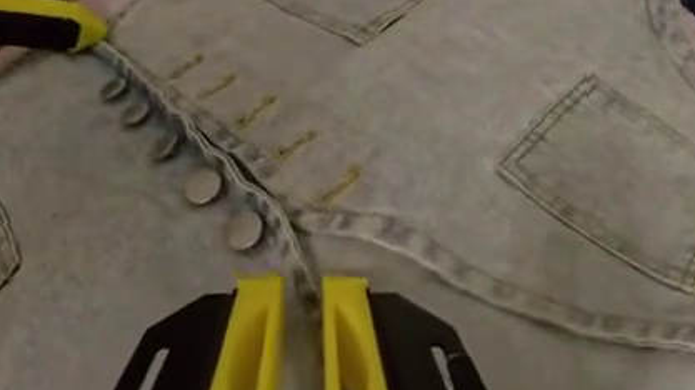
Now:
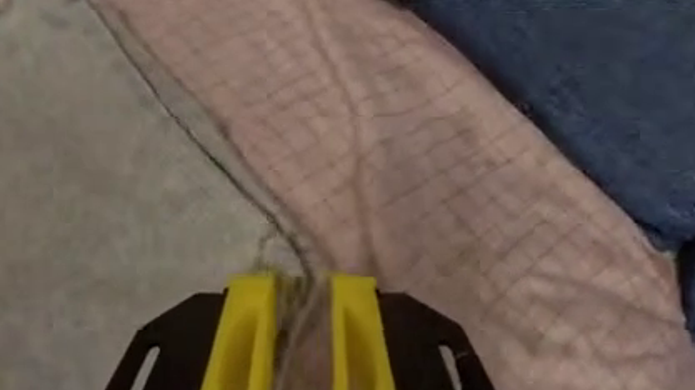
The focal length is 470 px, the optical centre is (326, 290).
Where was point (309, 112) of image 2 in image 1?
[500, 4]
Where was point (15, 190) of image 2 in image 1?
[240, 70]
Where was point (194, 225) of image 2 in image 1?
[419, 82]
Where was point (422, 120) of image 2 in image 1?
[600, 10]
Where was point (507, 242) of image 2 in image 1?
out of view
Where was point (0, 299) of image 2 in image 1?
[236, 146]
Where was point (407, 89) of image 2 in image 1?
out of view
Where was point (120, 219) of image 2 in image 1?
[348, 80]
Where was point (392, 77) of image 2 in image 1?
out of view
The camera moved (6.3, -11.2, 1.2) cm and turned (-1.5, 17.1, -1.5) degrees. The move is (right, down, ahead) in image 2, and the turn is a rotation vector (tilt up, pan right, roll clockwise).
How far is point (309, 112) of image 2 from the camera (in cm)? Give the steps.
In image 1: (500, 4)
Lens distortion: too large to triangulate
Depth by eye ≈ 35.8 cm
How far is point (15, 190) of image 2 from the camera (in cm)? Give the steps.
In image 1: (240, 70)
Lens distortion: too large to triangulate
Depth by eye ≈ 29.1 cm
